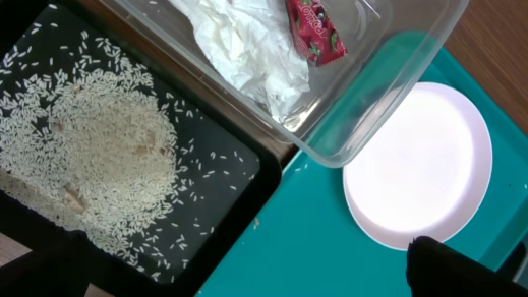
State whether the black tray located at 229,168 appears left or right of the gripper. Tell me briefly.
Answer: Left, I think.
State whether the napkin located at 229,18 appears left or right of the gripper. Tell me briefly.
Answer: Left, I think.
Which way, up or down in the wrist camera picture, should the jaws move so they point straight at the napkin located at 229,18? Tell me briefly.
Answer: Nudge it up.
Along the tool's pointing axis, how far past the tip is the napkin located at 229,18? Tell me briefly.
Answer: About 9.2 in along the axis.
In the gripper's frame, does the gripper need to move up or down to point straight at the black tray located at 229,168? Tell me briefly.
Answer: The gripper should go down.
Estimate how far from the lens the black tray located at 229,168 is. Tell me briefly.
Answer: It's roughly 13.3 in from the lens.
